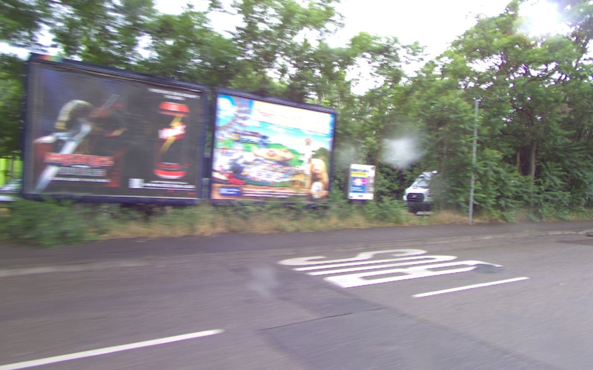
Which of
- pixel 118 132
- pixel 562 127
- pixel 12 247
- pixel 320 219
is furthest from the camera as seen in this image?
pixel 562 127

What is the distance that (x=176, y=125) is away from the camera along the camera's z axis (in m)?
9.34

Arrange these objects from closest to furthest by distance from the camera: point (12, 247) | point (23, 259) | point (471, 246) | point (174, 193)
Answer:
point (23, 259)
point (12, 247)
point (174, 193)
point (471, 246)

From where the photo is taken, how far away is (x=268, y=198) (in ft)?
35.2

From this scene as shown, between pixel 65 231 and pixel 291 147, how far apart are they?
5.90 meters

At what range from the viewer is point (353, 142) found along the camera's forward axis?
14.1m

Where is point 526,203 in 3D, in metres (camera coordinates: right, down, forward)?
(9.47, 0.73, 17.24)

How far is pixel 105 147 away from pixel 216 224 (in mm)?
3006

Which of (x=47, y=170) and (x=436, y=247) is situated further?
(x=436, y=247)

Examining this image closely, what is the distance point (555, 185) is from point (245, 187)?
49.3ft

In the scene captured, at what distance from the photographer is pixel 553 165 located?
56.4 ft

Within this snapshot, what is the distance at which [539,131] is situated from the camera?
19.4m

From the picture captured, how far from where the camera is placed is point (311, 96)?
1156 centimetres

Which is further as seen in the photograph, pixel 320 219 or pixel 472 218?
pixel 472 218

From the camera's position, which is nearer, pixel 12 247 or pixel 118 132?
pixel 12 247

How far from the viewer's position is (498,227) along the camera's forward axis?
13.3 metres

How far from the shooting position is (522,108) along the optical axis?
55.0 feet

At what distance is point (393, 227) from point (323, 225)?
7.12 ft

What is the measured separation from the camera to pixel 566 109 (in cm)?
1858

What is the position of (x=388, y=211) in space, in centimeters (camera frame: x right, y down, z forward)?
(292, 81, 1297)

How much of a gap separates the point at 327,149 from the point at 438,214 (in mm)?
5052

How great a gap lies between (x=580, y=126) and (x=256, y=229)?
17.0 m

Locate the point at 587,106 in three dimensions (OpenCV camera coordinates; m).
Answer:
(11.32, -2.97, 16.46)
